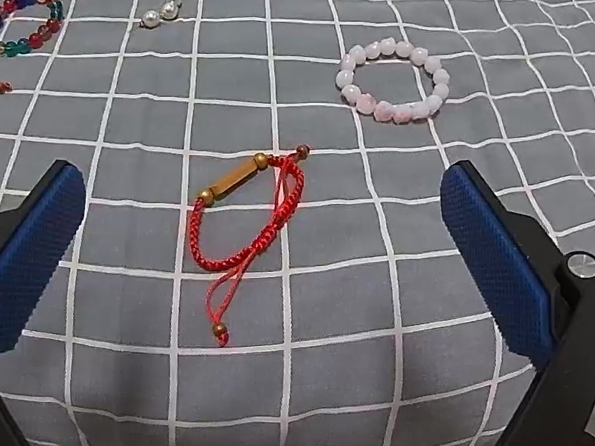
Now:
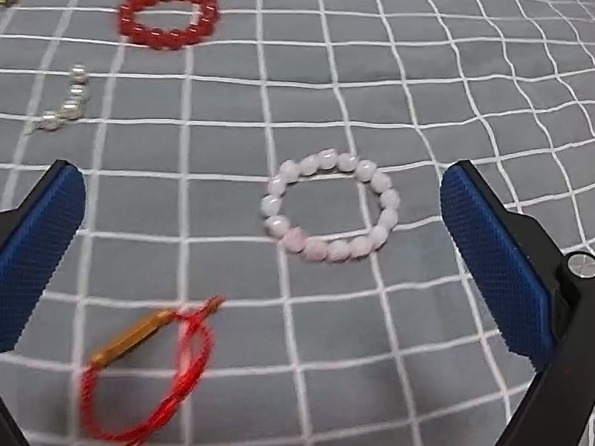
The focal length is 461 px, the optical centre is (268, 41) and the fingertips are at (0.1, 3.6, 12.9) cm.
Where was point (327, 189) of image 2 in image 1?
[389, 70]
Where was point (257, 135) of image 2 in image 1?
[329, 30]
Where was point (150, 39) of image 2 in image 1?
out of view
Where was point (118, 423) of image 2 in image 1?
[221, 252]
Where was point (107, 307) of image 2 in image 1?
[209, 157]
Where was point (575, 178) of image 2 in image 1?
[594, 76]
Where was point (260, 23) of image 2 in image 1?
out of view
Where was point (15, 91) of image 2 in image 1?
[113, 1]
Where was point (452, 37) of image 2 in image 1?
out of view
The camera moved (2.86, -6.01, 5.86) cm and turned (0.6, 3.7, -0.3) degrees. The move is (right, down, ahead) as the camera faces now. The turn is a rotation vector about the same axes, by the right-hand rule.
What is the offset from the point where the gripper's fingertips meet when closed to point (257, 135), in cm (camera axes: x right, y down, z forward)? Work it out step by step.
Match in image 1: (329, 30)
Lens distortion: small
Corrected for the turn = (329, 30) rotated by (-0.6, -3.7, 0.3) degrees = (299, 35)
Shift in y = 35 - 135 = -100 px
Pixels from centre = 35 - 41 = -6 px
Depth = (focal length * move down - pixels from centre * move ahead) / shift = (461 * (-6.01) - (-6) * 5.86) / (-100) = (-2770.61 - (-35.16)) / (-100) = -2735.45 / (-100) = 27.4 cm
Right of the camera = (x - centre x) * depth / focal length = (257 - 268) * 27.4 / 461 = -0.7 cm
Down from the camera = (y - centre y) * depth / focal length = (135 - 41) * 27.4 / 461 = 5.6 cm
From the fingertips = (right, down, depth) - fingertips = (-0.7, 5.6, 27.4) - (0.1, 3.6, 12.9) = (-0.8, 2.0, 14.5) cm
Between the fingers? no
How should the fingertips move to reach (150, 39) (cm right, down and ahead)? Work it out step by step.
Match in image 1: out of view, so can't triangulate
Depth by eye: about 32.0 cm
Right of the camera: about -8.4 cm
Down from the camera: about -0.2 cm
From the fingertips = (right, down, depth) - fingertips = (-8.4, -0.2, 32.0) - (0.1, 3.6, 12.9) = (-8.5, -3.8, 19.1) cm
Between the fingers? no
